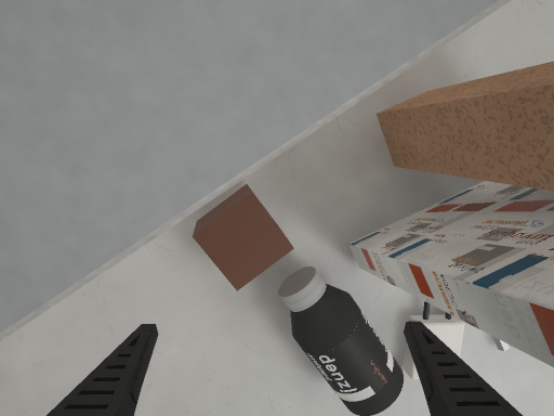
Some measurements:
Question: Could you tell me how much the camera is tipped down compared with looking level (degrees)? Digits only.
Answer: 77

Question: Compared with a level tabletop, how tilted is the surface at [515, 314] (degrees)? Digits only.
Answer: 90

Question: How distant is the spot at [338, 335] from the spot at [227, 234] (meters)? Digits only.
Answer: 0.095

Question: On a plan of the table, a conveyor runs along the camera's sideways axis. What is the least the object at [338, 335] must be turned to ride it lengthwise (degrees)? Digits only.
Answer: 56

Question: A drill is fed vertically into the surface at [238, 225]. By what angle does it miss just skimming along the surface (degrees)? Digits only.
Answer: 90

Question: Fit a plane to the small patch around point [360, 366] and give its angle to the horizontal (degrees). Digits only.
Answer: 6

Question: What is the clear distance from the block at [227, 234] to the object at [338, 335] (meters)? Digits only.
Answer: 0.026

